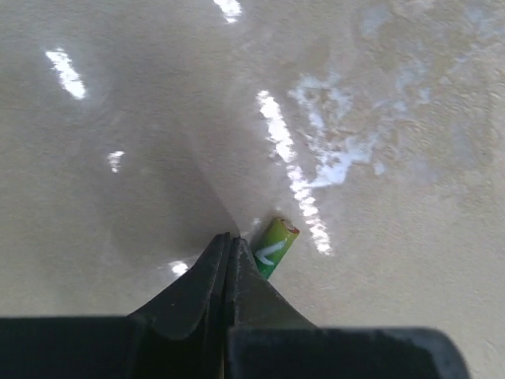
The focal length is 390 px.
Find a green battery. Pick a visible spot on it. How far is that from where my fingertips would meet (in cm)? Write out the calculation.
Where the fingertips would meet: at (230, 245), depth: about 14.8 cm
Green battery: at (281, 233), depth: about 15.0 cm
Forward = object depth - fingertip depth = 15.0 - 14.8 = 0.2 cm
Right of the fingertips: about 2.0 cm
Down from the fingertips: about -0.4 cm
Distance = sqrt(forward^2 + right^2 + down^2) = sqrt(0.2^2 + 2.0^2 + (-0.4)^2) = 2.0 cm
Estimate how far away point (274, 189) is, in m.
0.148
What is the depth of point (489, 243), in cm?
17.2
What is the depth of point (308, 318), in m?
0.170
